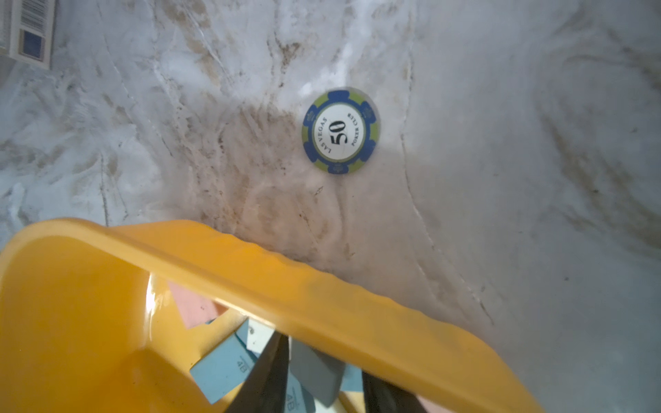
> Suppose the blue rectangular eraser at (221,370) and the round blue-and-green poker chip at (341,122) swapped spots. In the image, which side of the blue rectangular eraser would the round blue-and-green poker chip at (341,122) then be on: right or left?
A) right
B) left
B
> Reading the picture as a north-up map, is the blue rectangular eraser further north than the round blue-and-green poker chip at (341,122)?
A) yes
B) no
B
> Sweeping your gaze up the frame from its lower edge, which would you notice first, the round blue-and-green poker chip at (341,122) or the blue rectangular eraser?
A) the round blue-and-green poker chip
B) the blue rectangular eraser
B
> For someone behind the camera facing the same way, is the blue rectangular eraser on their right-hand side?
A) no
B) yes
A
